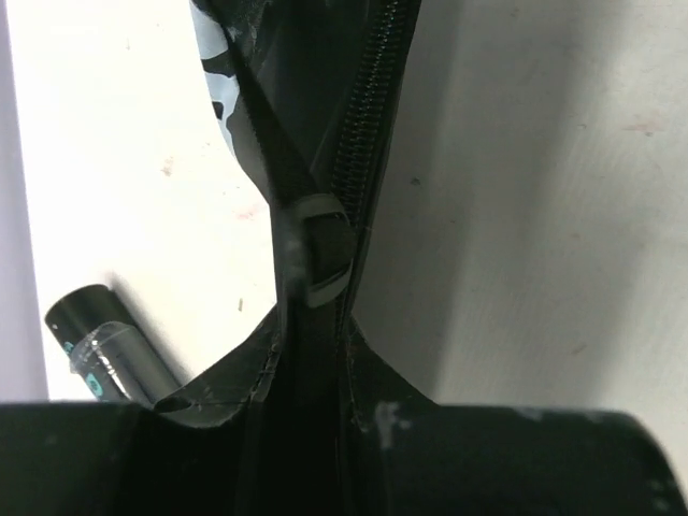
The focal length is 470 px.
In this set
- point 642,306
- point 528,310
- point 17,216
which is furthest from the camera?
point 17,216

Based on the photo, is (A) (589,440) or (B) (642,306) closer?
(A) (589,440)

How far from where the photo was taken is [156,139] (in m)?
0.383

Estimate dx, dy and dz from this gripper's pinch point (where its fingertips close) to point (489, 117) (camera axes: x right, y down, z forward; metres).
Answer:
(0.082, -0.089, 0.087)

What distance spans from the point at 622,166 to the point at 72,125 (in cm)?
46.9

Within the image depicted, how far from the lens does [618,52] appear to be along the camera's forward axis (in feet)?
0.658

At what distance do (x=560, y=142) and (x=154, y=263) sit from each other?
0.354m

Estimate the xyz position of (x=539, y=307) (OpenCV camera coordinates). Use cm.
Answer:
(10.2, 2.6, 24.7)

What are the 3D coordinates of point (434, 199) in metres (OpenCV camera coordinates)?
(0.051, -0.033, 0.263)

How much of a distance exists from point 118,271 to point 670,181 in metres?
0.459

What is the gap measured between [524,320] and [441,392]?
74mm

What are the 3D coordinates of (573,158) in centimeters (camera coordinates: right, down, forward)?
(10.7, -4.6, 22.0)

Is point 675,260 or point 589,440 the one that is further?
point 675,260

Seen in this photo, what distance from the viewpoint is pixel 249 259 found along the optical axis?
35.8 cm

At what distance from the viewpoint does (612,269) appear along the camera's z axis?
223 mm

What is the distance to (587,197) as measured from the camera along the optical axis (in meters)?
0.221

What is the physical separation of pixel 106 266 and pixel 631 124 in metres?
0.468

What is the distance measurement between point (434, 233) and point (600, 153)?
91 mm

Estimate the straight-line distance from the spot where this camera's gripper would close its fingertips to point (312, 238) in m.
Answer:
0.064

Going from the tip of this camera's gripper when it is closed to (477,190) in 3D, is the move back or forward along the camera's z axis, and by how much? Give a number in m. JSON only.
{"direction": "forward", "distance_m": 0.100}

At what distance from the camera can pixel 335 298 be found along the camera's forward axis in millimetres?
95

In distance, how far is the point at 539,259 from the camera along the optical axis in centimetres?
24.1

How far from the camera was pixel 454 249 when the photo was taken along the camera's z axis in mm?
265

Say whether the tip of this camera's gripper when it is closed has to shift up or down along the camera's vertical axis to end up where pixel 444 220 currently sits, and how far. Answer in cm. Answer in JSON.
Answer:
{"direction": "up", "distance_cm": 4.0}

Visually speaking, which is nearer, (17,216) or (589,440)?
(589,440)

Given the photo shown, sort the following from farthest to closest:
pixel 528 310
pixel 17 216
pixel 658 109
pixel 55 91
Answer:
pixel 17 216 → pixel 55 91 → pixel 528 310 → pixel 658 109

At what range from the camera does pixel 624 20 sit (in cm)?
19.7
